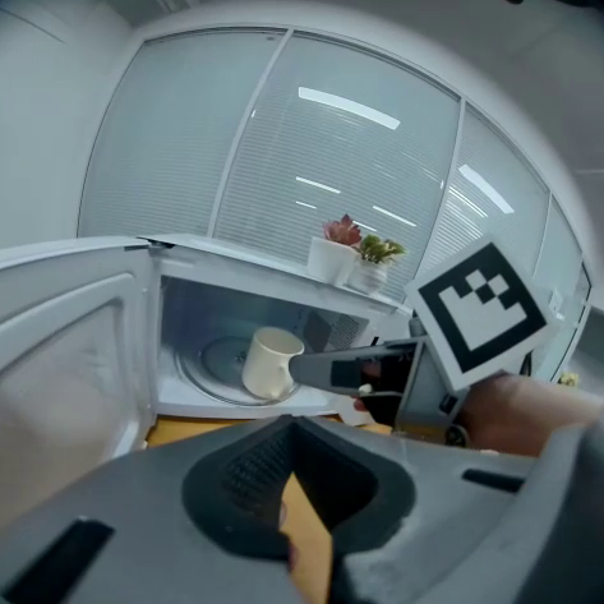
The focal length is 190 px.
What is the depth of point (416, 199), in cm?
80.6
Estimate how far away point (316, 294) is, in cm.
23.3
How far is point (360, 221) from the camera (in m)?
0.859
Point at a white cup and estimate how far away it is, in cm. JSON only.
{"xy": [266, 376], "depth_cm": 27.1}
